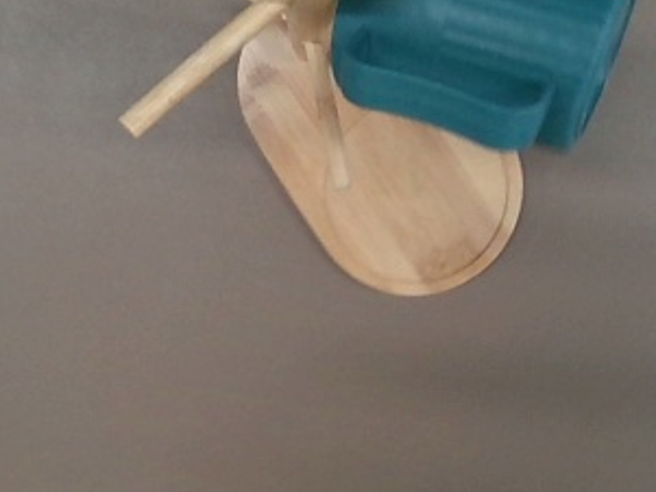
(1) Depth reading at the spot at (216, 177) (centimeters)?
Solution: 56.3 centimetres or so.
(2) From the camera, how far is the spot at (110, 27) (centimeters)?
Solution: Around 54.9 centimetres.
(3) Estimate the real-world distance between the spot at (216, 177) and the spot at (232, 423). (in centimeters)
Solution: Around 17.1 centimetres.
(4) what is distance of the spot at (232, 423) to the camera
(in centimeters)
Solution: It's 58.3 centimetres away.
(5) Give me the depth of the spot at (365, 140). (in centimeters)
Solution: Roughly 55.2 centimetres from the viewpoint.
(6) how far the spot at (365, 140) from the spot at (290, 168)
(in centimeters)
Solution: Looks like 5.1 centimetres.
(7) Could you tell me how far apart the spot at (650, 294) and the spot at (110, 27) really are (centimeters)?
Solution: About 40.1 centimetres.
